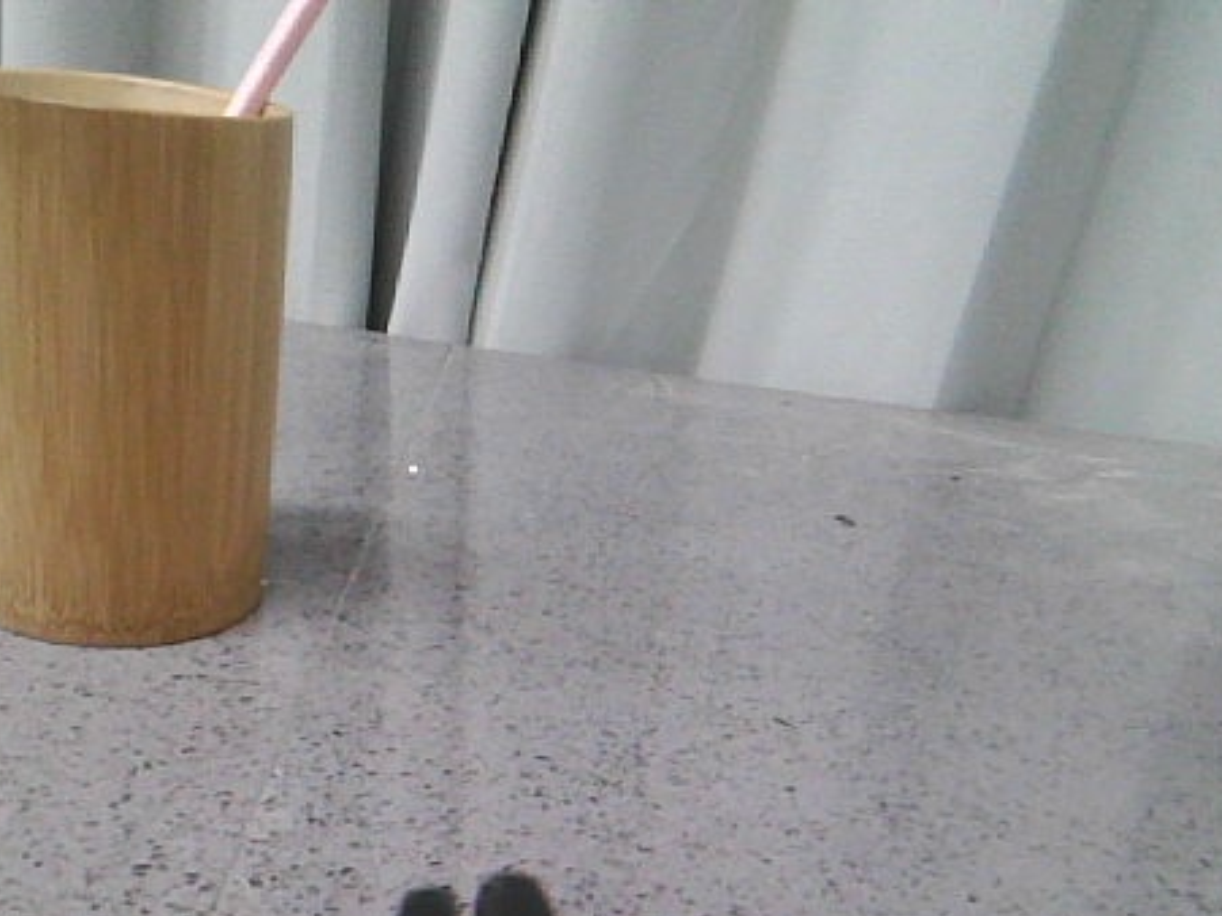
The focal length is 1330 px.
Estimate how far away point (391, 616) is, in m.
0.372
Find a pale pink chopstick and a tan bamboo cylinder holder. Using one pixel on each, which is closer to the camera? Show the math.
Pale pink chopstick: pixel (264, 69), depth ≈ 33.0 cm
Tan bamboo cylinder holder: pixel (112, 215), depth ≈ 28.8 cm
Depths: 28.8 < 33.0
Closer: tan bamboo cylinder holder
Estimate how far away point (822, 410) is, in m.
0.639
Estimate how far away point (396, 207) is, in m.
0.670
